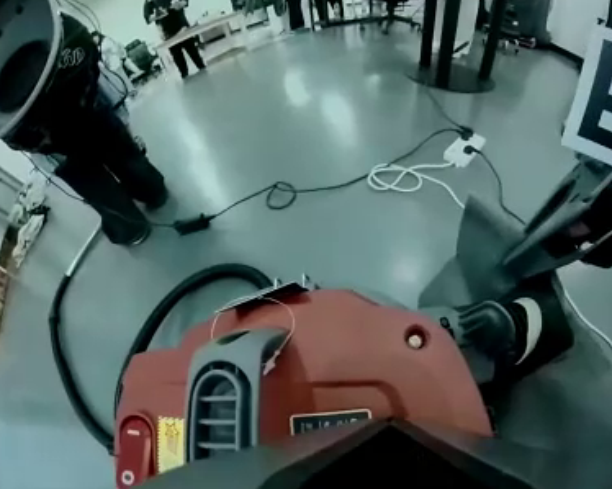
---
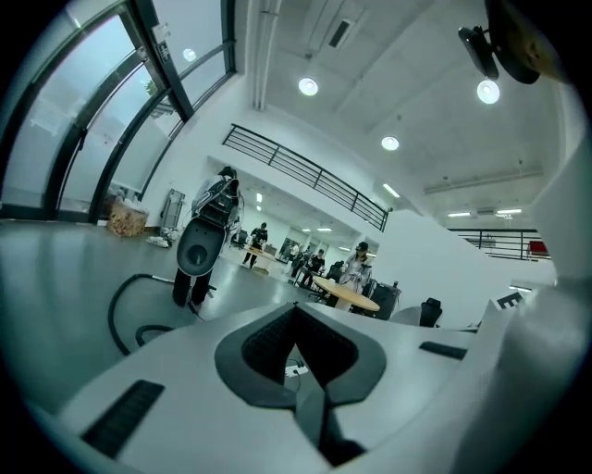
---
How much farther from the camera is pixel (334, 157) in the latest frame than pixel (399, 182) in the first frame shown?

3329 mm

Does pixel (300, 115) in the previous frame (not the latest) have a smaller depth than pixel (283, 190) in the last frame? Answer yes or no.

Yes

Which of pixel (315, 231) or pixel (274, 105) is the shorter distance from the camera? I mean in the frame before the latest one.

Pixel (315, 231)

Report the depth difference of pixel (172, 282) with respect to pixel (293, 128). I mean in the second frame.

-2302 mm

